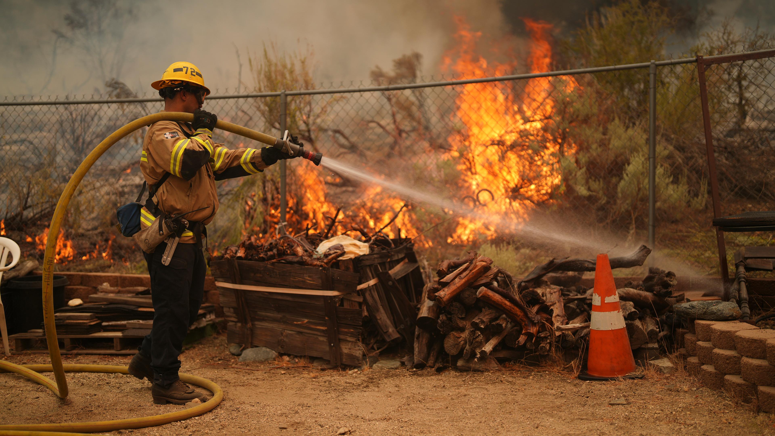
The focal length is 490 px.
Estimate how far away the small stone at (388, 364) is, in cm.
469.1
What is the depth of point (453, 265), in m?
4.773
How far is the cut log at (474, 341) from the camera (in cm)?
436.3
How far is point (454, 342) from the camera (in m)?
4.426
